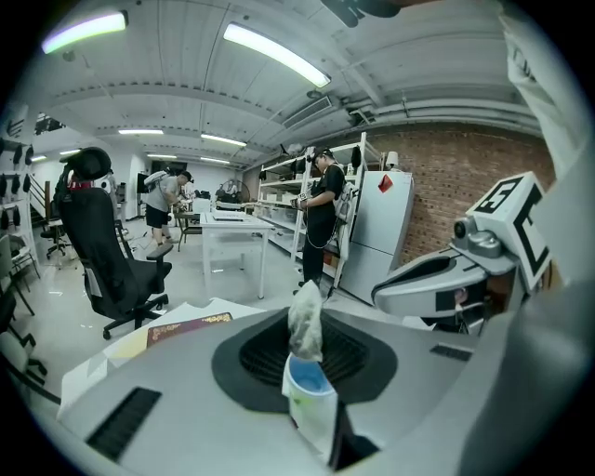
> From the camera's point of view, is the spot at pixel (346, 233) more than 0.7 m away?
Yes.
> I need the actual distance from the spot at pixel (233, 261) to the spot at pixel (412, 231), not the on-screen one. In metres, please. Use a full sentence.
The direct distance between the spot at pixel (233, 261) and the spot at pixel (412, 231) works out to 2.595 m.
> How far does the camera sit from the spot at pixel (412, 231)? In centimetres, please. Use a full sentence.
The camera sees the spot at pixel (412, 231) at a depth of 152.3 cm.
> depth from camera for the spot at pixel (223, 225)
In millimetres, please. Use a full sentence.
In this image, the depth of the spot at pixel (223, 225) is roughly 969 mm.
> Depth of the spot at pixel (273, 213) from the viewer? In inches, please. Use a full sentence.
The spot at pixel (273, 213) has a depth from the camera of 117.9 in.
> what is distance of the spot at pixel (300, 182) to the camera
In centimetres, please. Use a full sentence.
The spot at pixel (300, 182) lies at roughly 228.4 cm from the camera.
